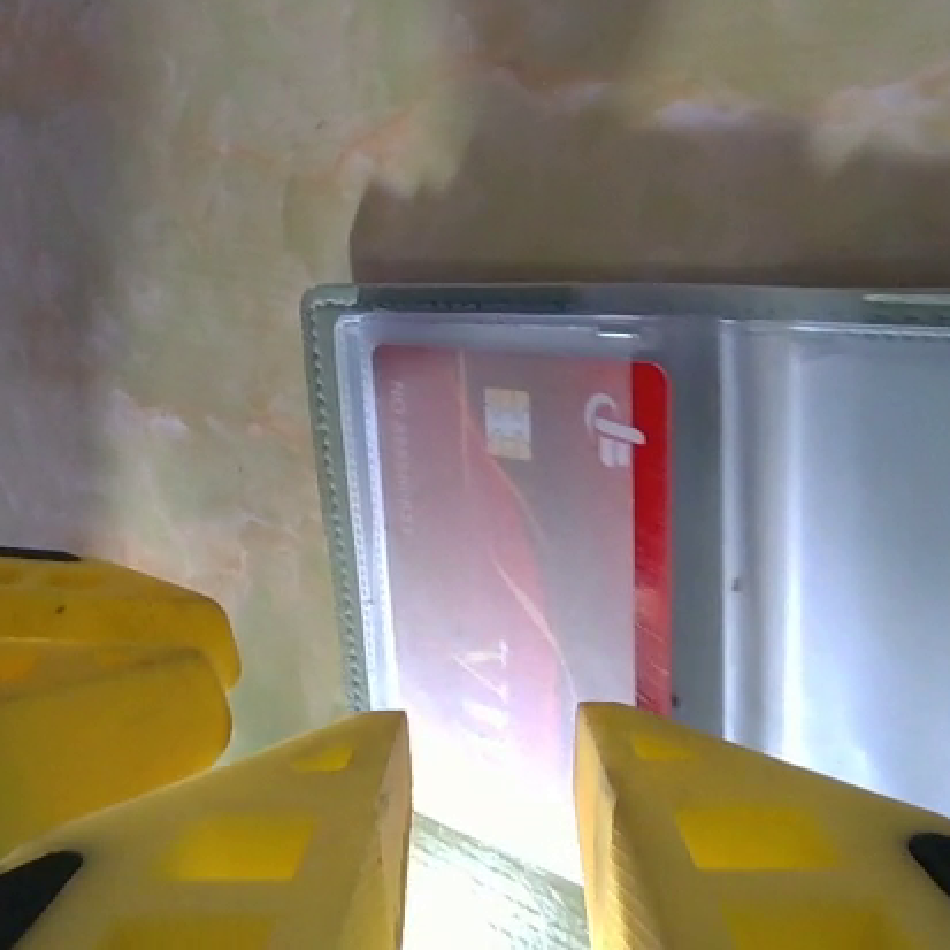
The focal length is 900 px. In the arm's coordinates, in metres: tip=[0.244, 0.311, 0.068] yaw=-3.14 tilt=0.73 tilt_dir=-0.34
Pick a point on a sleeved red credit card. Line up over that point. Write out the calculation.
Sleeved red credit card: at (523, 465)
Spot straight below the gripper: (689, 608)
Error right in the picture ~ -0.026 m
Error up in the picture ~ 0.017 m
Picture right, in the arm's axes = (cos(yaw), sin(yaw)) = (cos(-3.14), sin(-3.14)) = (-1.000, -0.002)
Picture up, in the arm's axes = (-sin(yaw), cos(yaw)) = (0.002, -1.000)
Move = error right * picture right + error up * picture up = -0.026 * (-1.000, -0.002) + 0.017 * (0.002, -1.000) = (0.026, -0.017) m
Goal = tip + move = (0.244, 0.311) + (0.026, -0.017) = (0.270, 0.294) m
Distance to move = sqrt(0.026**2 + (-0.017)**2) = 0.031 m
Lined up already (within 0.02 m)? 0.031 >= 0.02, so no
